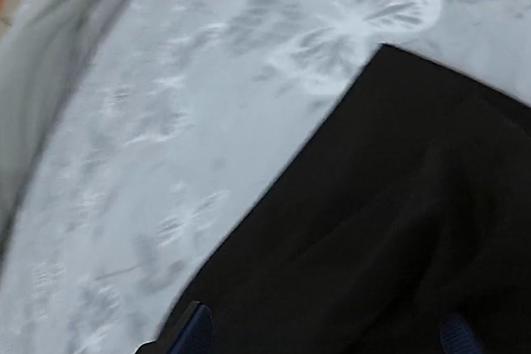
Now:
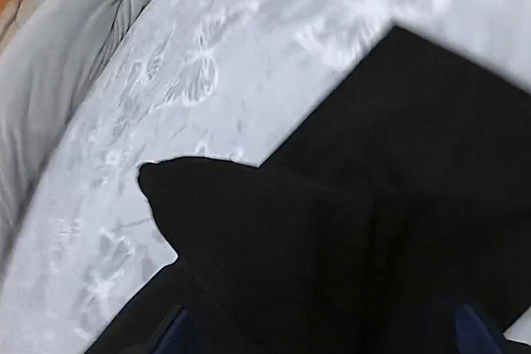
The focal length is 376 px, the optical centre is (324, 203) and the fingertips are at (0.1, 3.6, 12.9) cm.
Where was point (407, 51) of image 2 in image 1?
[401, 71]
